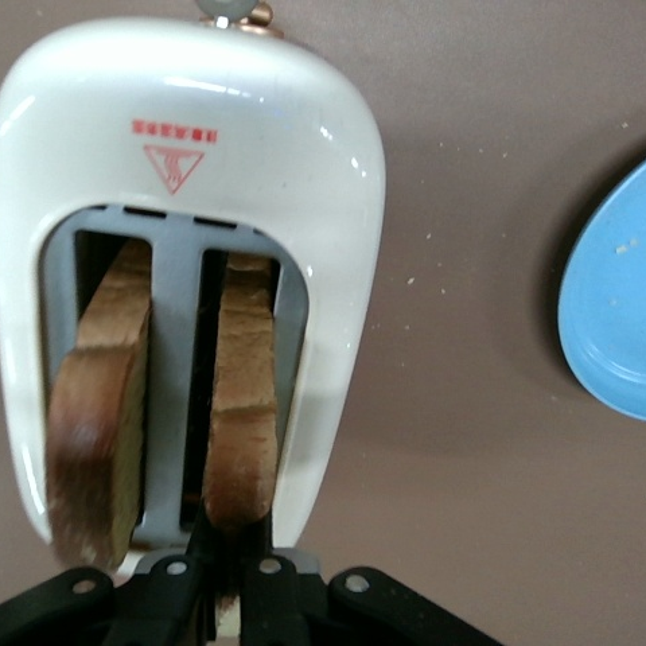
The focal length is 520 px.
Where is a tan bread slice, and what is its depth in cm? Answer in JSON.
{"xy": [241, 450], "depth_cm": 13.5}
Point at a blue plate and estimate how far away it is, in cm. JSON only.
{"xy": [627, 295], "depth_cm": 31.8}
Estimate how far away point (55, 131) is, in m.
0.146
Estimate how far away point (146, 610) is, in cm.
10.0
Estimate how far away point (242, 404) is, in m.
0.139
